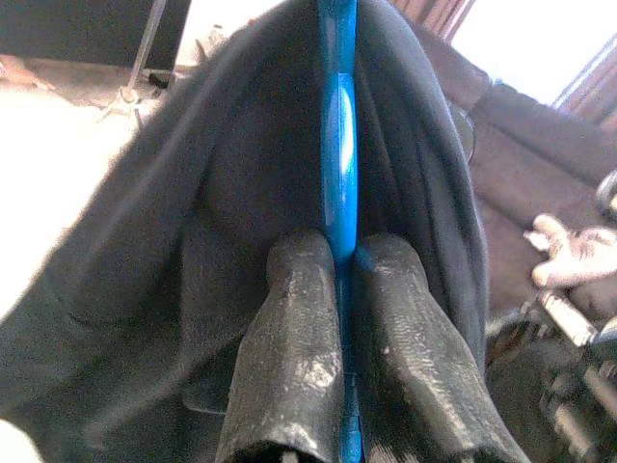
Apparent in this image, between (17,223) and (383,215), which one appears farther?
(17,223)

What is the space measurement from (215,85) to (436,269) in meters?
0.078

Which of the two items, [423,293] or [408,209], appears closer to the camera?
[423,293]

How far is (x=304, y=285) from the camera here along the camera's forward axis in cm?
7.1

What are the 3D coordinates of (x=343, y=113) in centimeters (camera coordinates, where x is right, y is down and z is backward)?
(0.9, -3.0, -9.4)

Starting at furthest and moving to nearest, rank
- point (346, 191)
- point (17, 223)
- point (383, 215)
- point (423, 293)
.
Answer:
point (17, 223) → point (383, 215) → point (346, 191) → point (423, 293)

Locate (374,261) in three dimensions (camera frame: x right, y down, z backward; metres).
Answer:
(0.014, 0.006, -0.083)

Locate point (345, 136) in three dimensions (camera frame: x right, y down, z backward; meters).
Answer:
(0.009, -0.024, -0.095)

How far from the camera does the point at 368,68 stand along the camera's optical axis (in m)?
0.099

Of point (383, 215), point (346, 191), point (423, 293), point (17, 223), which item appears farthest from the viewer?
point (17, 223)

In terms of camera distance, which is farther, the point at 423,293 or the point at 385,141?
the point at 385,141

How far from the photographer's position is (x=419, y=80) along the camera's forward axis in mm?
98

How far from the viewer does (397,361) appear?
5.8 centimetres

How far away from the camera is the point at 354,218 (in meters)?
0.097

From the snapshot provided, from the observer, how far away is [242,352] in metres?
0.063

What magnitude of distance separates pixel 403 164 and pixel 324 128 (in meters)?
0.026

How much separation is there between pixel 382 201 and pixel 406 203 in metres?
0.011

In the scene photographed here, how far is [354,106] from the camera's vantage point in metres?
0.096

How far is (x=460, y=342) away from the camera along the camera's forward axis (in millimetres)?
61

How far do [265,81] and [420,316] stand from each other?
78 mm

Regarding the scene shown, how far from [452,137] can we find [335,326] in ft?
0.217

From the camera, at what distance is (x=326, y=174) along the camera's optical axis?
0.316 feet

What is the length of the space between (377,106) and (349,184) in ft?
0.081
